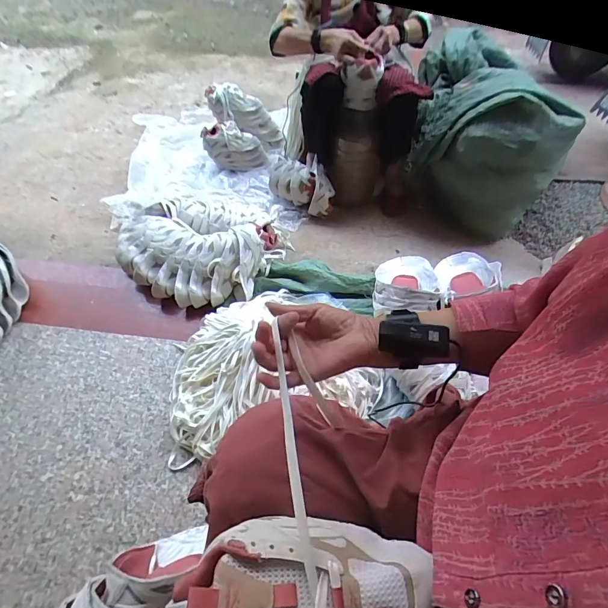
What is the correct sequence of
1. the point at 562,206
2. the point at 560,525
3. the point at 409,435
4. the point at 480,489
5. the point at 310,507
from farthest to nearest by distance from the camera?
the point at 562,206 > the point at 409,435 > the point at 310,507 > the point at 480,489 > the point at 560,525

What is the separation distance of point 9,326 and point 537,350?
3.979 feet

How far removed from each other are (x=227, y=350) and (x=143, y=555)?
16.11 inches

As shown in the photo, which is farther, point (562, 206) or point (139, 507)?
point (562, 206)

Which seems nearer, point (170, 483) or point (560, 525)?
point (560, 525)

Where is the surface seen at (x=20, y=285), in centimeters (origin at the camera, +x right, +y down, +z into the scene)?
(-80.1, -5.4, 107.6)

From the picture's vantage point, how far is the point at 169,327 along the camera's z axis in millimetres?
1025

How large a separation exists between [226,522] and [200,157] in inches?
61.74

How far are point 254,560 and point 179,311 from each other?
827 mm

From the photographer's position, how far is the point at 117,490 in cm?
79.0

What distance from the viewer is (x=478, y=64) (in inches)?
50.22

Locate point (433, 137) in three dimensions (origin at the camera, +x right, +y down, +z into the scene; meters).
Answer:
(0.410, -0.526, 1.203)

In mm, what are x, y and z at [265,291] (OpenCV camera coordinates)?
(-103, -33, 1023)

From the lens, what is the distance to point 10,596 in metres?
0.694

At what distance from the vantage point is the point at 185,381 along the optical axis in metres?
0.866

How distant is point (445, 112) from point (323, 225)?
0.510 m

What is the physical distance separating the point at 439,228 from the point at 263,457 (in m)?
1.077

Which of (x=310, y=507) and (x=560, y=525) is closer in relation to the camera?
(x=560, y=525)

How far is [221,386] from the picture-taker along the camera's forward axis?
32.30 inches

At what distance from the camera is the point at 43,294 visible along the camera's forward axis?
109.0 cm

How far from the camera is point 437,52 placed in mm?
1203

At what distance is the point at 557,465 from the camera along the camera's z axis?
24.0 cm

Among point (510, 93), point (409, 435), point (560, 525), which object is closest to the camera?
point (560, 525)
